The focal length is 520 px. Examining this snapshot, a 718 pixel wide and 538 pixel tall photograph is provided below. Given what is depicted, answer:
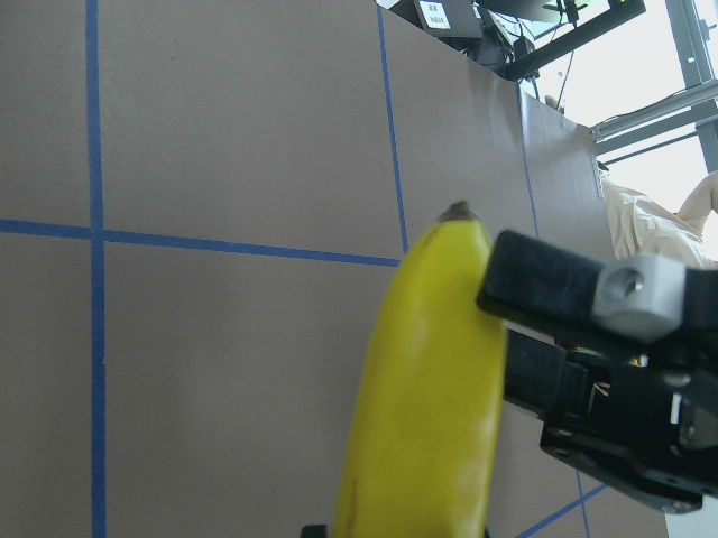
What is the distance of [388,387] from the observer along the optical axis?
145mm

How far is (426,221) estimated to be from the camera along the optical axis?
0.752 m

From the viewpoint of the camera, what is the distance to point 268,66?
595 mm

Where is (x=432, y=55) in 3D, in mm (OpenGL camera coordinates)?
(120, 354, -855)

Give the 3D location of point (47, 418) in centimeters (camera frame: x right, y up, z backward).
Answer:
(-22.6, -10.7, -37.6)

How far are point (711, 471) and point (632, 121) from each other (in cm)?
125.2

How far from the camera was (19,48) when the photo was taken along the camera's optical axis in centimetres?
41.2

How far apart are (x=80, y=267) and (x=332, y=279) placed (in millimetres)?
268

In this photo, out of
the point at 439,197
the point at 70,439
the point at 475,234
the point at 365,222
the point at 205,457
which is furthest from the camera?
the point at 439,197

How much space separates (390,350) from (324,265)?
45.1 centimetres

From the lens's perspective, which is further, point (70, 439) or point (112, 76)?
point (112, 76)

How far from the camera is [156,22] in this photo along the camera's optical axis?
504 mm

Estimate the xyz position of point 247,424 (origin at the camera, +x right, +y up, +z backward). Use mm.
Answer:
(-105, -144, -488)

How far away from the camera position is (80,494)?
38.1 cm

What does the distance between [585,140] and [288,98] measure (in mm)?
931

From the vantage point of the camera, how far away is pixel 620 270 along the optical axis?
0.443ft

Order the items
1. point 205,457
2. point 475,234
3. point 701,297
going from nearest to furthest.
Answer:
point 701,297 → point 475,234 → point 205,457

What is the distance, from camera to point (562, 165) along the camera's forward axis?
1149 millimetres

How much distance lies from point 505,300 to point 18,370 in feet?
1.207

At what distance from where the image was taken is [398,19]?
0.803 metres

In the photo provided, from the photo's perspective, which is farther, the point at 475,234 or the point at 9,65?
the point at 9,65

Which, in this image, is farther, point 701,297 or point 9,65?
point 9,65

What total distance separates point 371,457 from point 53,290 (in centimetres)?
34.9
